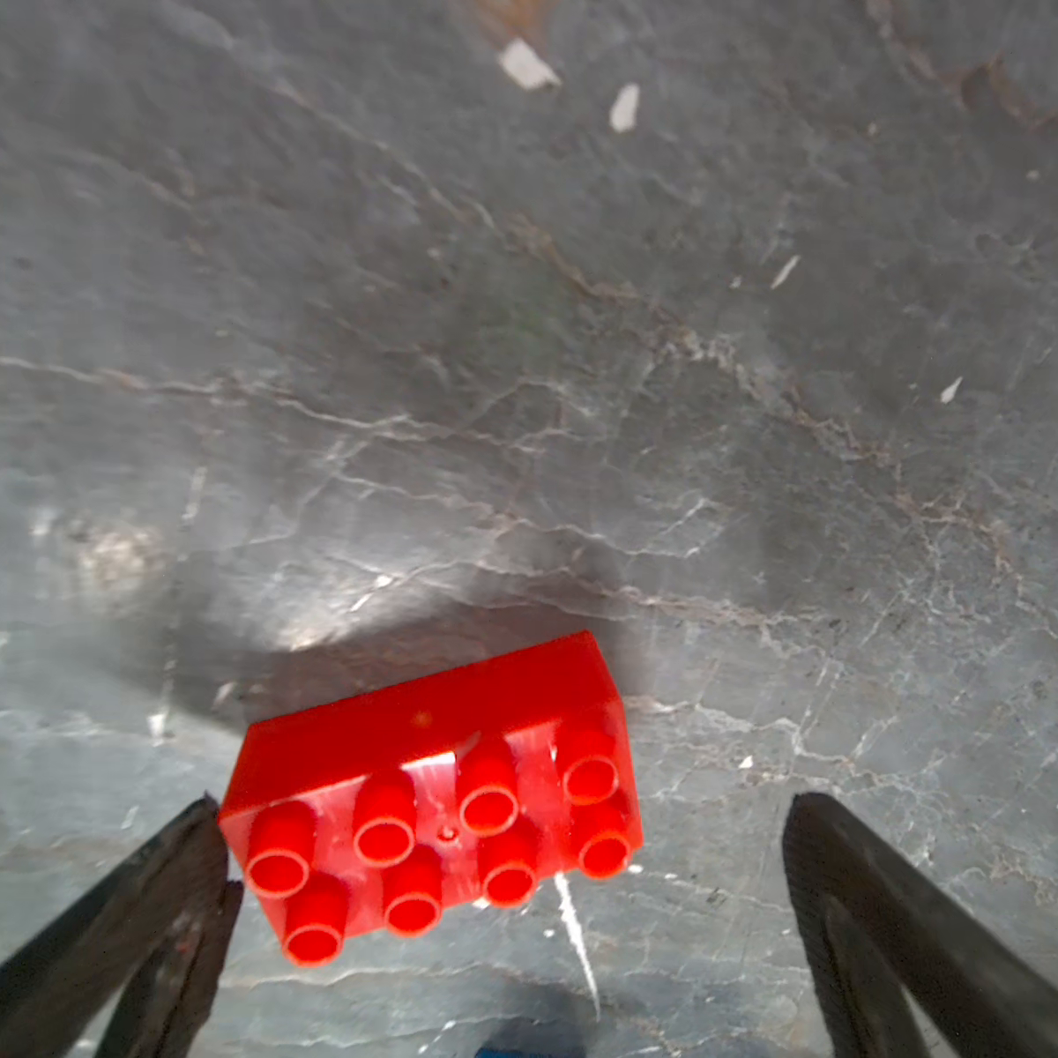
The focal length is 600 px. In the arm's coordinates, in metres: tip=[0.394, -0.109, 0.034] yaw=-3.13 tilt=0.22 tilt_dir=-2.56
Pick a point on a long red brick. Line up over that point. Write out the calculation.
Long red brick: at (433, 798)
Where the gripper would land: (514, 846)
Error right in the picture ≈ -0.012 m
Error up in the picture ≈ 0.008 m
Picture right, in the arm's axes = (cos(yaw), sin(yaw)) = (cos(-3.13), sin(-3.13)) = (-1.000, -0.012)
Picture up, in the arm's axes = (-sin(yaw), cos(yaw)) = (0.012, -1.000)
Move = error right × picture right + error up × picture up = -0.012 × (-1.000, -0.012) + 0.008 × (0.012, -1.000) = (0.012, -0.008) m
New position = tip + move = (0.394, -0.109) + (0.012, -0.008) = (0.406, -0.117) m
Length of the move = √(0.012² + (-0.008)²) = 0.014 m
Already lined up (within 0.02 m)? 0.014 < 0.02, so yes
